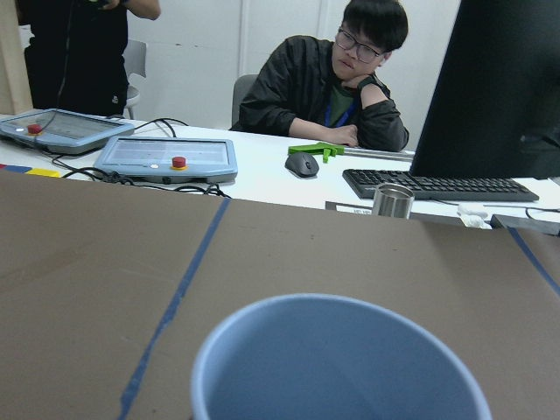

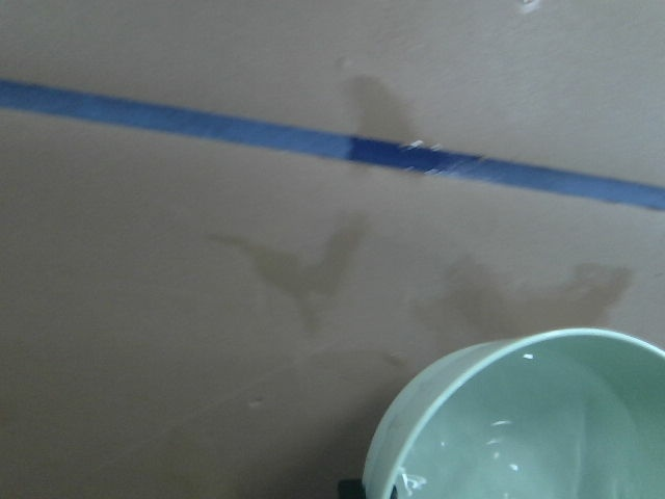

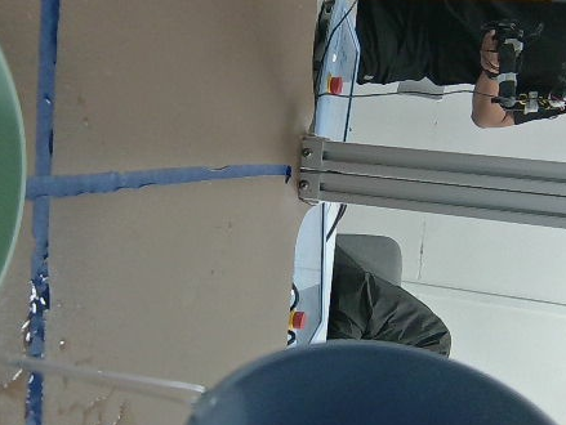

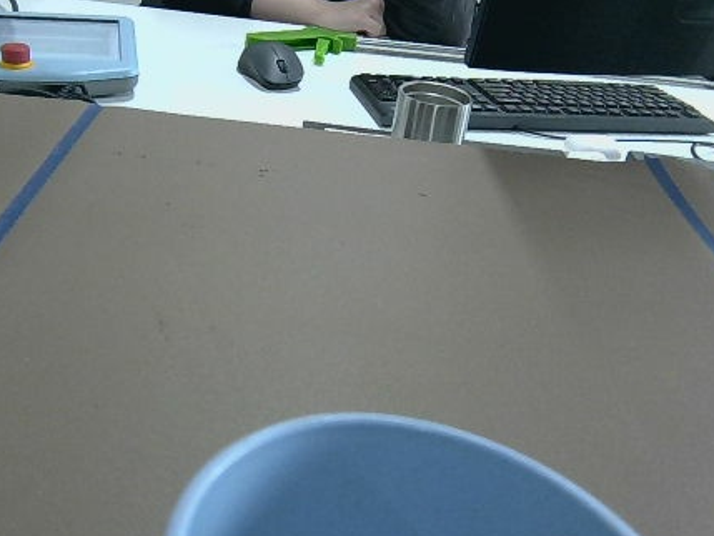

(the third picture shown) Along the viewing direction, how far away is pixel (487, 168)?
Its depth is about 0.55 meters.
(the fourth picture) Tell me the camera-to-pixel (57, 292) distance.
That's 0.34 meters.
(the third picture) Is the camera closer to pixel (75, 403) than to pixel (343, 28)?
yep
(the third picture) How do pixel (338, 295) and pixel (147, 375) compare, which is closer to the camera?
Pixel (147, 375) is closest.
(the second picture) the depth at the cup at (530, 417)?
It's 0.19 meters away.
